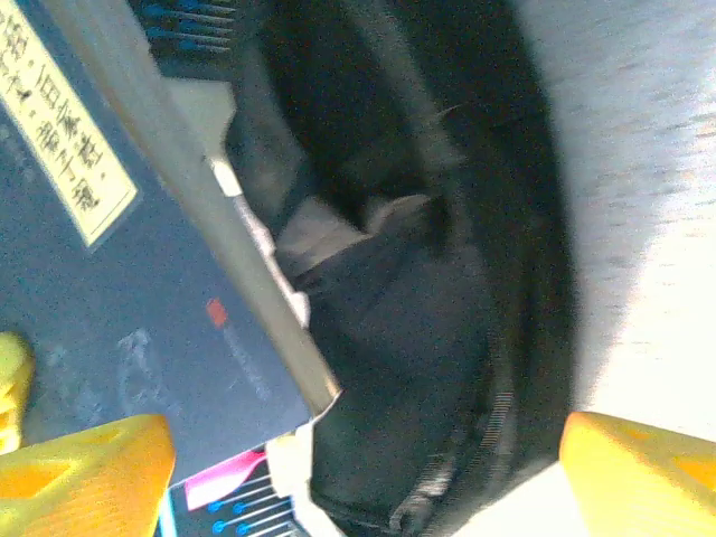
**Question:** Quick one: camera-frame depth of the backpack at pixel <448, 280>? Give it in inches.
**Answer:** About 8.4 inches

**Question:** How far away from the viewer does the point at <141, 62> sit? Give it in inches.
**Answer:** About 4.9 inches

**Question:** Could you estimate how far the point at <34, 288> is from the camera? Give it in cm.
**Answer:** About 15.1 centimetres

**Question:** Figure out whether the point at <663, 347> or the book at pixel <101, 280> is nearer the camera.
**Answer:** The book at pixel <101, 280>

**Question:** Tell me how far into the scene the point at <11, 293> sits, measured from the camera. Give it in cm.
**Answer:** About 15.7 centimetres

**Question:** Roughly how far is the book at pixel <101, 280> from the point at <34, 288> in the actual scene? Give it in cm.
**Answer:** About 3.5 centimetres

